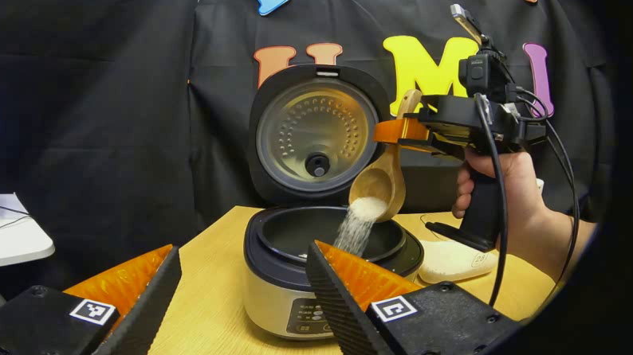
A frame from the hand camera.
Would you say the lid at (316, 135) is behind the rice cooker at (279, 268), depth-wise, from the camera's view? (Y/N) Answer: Y.
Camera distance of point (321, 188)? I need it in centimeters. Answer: 42.9 cm.
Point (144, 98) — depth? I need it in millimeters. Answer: 696 mm.
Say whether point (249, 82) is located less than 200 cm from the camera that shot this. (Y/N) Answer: Y.
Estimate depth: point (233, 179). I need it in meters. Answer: 0.917 m.
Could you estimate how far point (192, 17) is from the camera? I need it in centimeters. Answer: 76.4 cm.
